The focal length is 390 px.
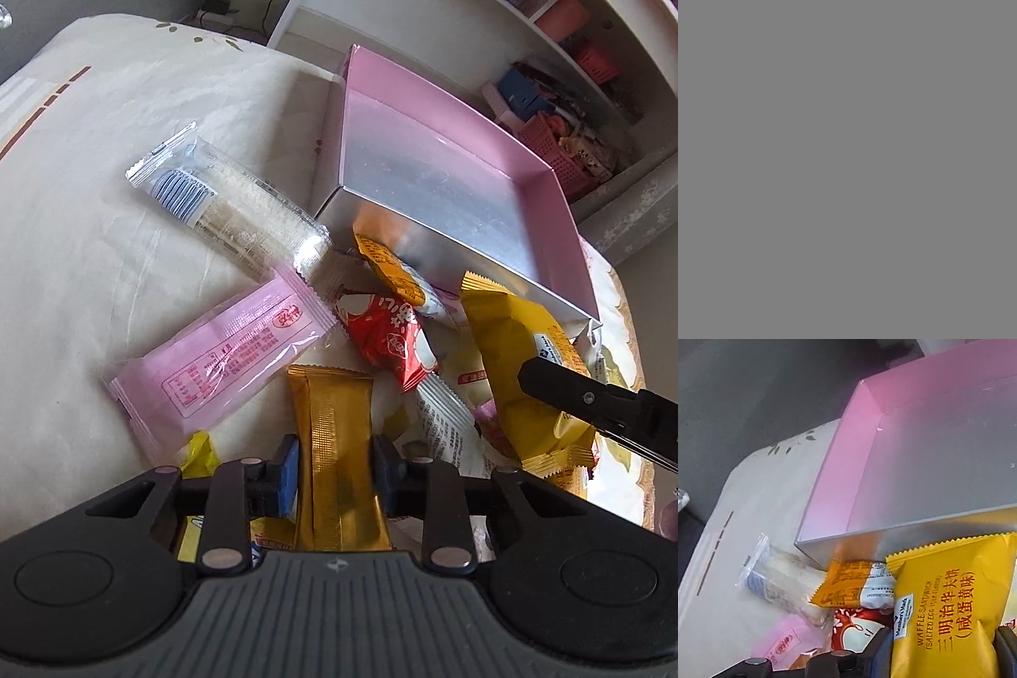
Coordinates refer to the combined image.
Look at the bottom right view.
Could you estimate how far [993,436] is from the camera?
286 millimetres

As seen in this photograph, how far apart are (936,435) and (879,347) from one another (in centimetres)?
92.8

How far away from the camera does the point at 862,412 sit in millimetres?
370

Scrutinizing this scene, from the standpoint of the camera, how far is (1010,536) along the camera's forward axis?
0.618ft

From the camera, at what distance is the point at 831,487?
313 millimetres

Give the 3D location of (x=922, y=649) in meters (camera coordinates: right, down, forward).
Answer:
(0.029, 0.056, 0.148)

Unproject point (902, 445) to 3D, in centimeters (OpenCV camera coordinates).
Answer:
(4.8, -5.6, 34.6)

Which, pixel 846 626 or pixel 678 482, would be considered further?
pixel 678 482

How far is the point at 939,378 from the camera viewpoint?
35.0 centimetres

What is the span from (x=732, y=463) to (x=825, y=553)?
1.481 ft

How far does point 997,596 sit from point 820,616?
0.472 ft

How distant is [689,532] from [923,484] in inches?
15.92

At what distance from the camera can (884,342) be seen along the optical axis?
45.54 inches

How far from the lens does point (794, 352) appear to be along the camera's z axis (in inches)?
32.30

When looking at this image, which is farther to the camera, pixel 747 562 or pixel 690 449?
pixel 690 449

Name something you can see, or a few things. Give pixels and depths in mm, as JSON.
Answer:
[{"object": "yellow waffle-sandwich packet", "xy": [953, 624], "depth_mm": 148}, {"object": "pink open cardboard box", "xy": [996, 431], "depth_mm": 288}]

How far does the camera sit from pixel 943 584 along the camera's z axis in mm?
171

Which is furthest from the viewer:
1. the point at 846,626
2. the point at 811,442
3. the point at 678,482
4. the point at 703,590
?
the point at 678,482
